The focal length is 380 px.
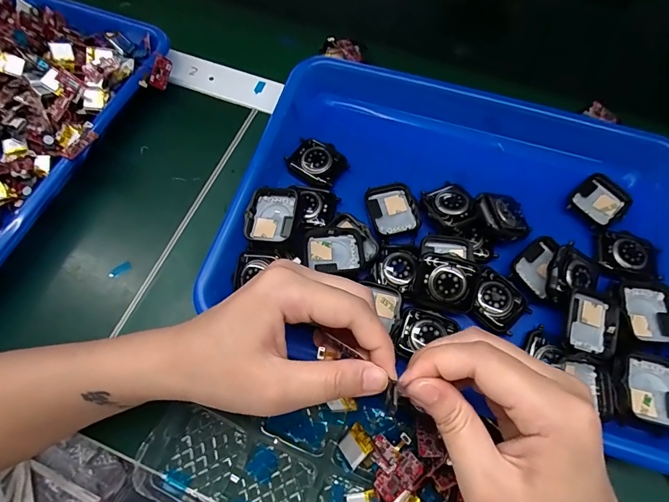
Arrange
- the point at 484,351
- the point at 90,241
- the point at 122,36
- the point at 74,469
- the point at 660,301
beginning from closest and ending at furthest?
the point at 484,351 → the point at 660,301 → the point at 90,241 → the point at 122,36 → the point at 74,469

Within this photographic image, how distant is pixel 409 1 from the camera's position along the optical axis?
95.8 centimetres

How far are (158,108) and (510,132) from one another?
0.314 meters

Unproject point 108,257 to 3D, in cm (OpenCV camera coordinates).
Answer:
(-17.9, 0.5, 30.3)

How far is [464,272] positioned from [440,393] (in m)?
0.098

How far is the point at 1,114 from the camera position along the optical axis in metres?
0.325

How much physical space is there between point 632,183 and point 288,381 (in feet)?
1.042

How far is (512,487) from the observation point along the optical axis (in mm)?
158

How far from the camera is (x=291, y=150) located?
31.2cm

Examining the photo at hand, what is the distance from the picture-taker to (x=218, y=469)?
0.244 meters

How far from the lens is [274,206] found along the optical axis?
27.9cm

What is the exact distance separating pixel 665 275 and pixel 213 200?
1.158ft

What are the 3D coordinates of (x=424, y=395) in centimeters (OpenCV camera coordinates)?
(4.2, 6.7, 17.8)

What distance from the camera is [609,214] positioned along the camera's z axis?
0.979 ft

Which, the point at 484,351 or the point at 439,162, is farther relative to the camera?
the point at 439,162

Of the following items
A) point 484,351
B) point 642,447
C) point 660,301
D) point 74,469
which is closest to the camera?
point 484,351

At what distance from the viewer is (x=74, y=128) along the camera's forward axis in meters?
0.321

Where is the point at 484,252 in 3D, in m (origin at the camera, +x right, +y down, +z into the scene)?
(0.108, 0.001, 0.276)

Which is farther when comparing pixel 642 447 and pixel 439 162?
pixel 439 162

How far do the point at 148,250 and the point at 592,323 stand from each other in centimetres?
32.6

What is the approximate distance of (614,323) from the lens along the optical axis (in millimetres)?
251

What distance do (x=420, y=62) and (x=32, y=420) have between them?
1108 millimetres

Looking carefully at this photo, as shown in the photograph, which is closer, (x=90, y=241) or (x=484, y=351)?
(x=484, y=351)
